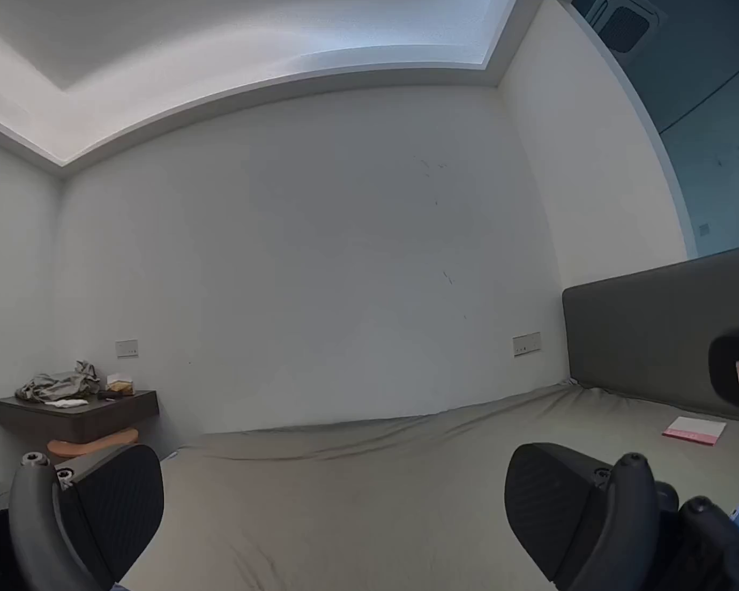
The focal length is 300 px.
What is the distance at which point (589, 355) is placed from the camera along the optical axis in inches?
49.17

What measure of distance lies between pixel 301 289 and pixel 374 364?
504mm

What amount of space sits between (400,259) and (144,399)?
60.15 inches

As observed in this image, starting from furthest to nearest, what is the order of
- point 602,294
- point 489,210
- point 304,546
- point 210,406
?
1. point 489,210
2. point 210,406
3. point 602,294
4. point 304,546

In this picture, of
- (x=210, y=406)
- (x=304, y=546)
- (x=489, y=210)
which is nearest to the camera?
(x=304, y=546)

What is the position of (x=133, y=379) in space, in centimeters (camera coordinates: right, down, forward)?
(-133.7, 48.5, 134.8)

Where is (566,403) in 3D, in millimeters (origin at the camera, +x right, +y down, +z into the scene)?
(895, 473, 1144)

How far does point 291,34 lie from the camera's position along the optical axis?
4.554 feet

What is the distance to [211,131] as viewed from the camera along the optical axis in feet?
4.972

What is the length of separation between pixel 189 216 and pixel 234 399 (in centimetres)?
103.0

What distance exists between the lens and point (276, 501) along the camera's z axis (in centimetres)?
72.5

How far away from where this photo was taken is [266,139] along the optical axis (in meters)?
1.522

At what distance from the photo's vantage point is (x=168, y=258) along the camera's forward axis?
1.428 meters

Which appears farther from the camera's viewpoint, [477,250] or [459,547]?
[477,250]

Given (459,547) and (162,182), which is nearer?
(459,547)

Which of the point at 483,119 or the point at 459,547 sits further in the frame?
the point at 483,119

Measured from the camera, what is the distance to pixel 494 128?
5.247 ft

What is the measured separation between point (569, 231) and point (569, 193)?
19.8 cm

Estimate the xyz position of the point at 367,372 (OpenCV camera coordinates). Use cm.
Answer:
(-0.7, 36.7, 142.1)

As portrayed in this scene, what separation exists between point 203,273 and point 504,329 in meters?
1.584

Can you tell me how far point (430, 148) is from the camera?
1559 mm

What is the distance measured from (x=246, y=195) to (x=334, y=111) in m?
0.710

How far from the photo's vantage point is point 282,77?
1406 millimetres
